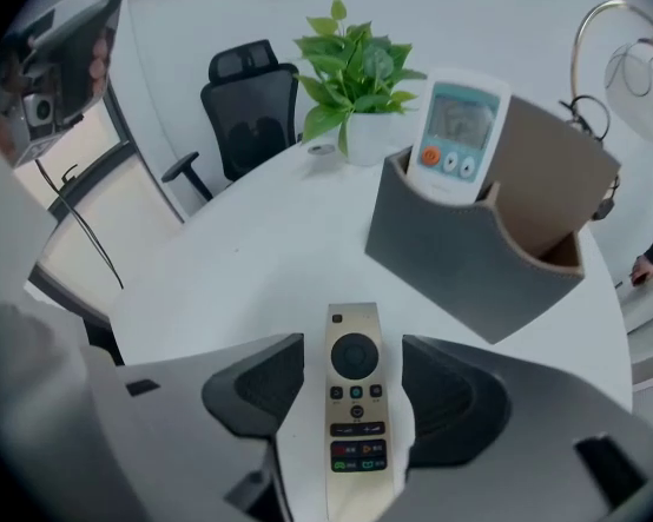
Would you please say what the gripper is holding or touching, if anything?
The gripper does not appear to be holding anything, though a gold remote control lies between its open jaws.
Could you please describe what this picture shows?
A gripper with open jaws is over a white table that has a gold remote control, a grey holder with a white remote in it, and a potted green plant, with a black office chair behind.
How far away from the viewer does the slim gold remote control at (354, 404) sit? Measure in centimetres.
10.3 cm
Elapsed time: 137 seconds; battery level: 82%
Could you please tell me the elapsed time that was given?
137 seconds
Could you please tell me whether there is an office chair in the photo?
Yes, there is.
